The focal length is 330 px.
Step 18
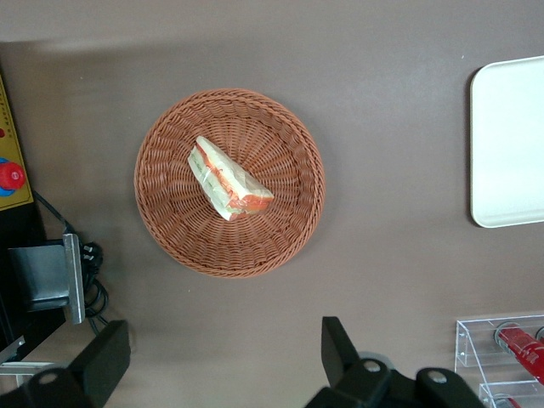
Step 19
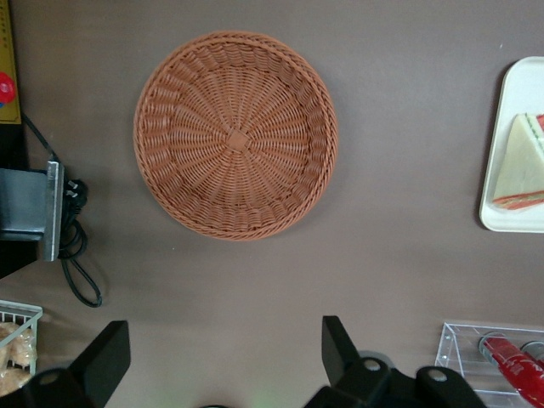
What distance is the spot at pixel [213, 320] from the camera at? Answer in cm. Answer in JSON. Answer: {"estimate_cm": 59.8}
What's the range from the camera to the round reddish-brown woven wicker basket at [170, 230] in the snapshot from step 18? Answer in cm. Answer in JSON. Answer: {"estimate_cm": 54.2}
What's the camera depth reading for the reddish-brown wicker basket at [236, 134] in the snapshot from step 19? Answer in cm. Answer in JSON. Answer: {"estimate_cm": 50.8}
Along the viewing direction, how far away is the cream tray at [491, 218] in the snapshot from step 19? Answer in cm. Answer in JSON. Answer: {"estimate_cm": 53.8}
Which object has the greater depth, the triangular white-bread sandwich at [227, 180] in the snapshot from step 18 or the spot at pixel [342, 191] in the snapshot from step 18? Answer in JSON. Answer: {"estimate": "spot at pixel [342, 191] in the snapshot from step 18"}
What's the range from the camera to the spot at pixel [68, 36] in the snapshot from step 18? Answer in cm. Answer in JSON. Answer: {"estimate_cm": 51.1}
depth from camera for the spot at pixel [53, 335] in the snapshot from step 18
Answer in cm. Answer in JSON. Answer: {"estimate_cm": 62.7}
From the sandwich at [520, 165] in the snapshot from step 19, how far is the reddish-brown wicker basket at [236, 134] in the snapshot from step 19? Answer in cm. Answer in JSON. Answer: {"estimate_cm": 44.0}
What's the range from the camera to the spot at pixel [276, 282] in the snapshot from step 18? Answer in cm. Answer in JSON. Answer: {"estimate_cm": 59.6}
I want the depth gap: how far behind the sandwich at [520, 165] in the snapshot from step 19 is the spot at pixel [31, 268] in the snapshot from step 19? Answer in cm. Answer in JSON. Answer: {"estimate_cm": 7.9}
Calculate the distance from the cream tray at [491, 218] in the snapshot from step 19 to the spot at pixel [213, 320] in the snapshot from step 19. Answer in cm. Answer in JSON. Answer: {"estimate_cm": 50.8}
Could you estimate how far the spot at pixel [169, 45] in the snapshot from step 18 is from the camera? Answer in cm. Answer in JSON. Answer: {"estimate_cm": 51.1}
